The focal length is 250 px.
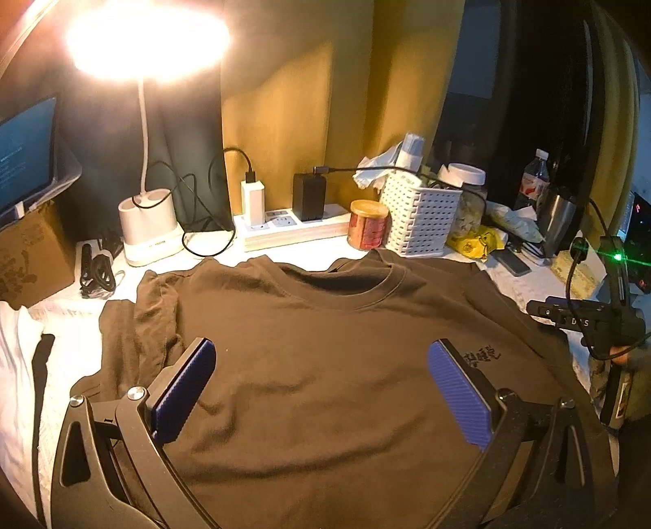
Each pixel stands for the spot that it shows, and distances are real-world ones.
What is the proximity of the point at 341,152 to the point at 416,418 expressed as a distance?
1.184ft

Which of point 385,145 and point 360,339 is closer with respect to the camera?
point 360,339

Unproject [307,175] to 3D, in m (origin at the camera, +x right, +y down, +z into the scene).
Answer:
(-0.023, -0.132, 0.336)

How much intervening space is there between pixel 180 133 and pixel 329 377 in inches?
13.69

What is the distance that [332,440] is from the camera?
5.92 inches

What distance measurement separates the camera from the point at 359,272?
275 millimetres

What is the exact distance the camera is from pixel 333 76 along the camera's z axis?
248 mm

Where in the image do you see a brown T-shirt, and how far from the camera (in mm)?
[326,366], 202 mm

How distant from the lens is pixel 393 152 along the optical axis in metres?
0.324

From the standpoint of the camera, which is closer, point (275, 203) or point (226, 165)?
point (226, 165)

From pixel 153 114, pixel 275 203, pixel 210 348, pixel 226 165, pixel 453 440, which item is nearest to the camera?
pixel 210 348

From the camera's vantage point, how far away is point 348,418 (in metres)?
0.166

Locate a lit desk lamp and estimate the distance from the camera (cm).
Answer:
(149, 220), 28.9 cm

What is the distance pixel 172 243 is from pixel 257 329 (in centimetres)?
20.0

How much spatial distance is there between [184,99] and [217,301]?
26.4 cm

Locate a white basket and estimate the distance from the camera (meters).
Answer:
[421,216], 0.309 meters

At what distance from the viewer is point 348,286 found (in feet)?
0.913

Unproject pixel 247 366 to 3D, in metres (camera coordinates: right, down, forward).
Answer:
(-0.065, 0.081, 0.192)

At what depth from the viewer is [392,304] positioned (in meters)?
0.265

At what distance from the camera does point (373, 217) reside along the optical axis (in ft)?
1.088
